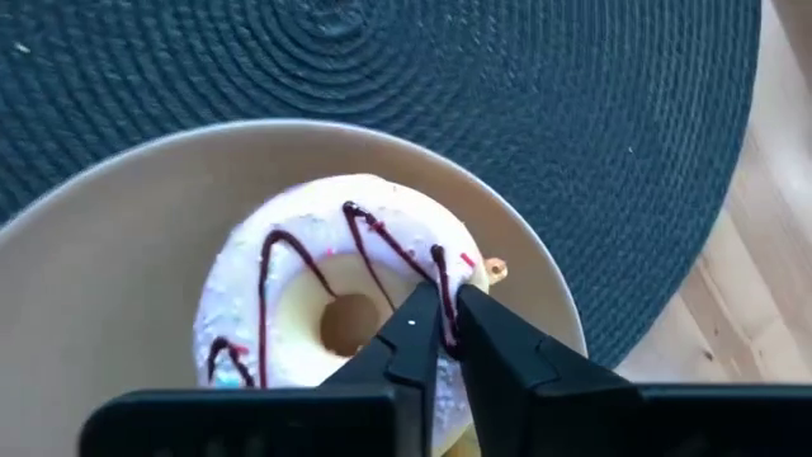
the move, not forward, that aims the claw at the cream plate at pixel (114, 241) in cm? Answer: Left 10.3 centimeters / up 0.8 centimeters.
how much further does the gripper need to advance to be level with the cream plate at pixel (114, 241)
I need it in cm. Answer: 2.1 centimeters.
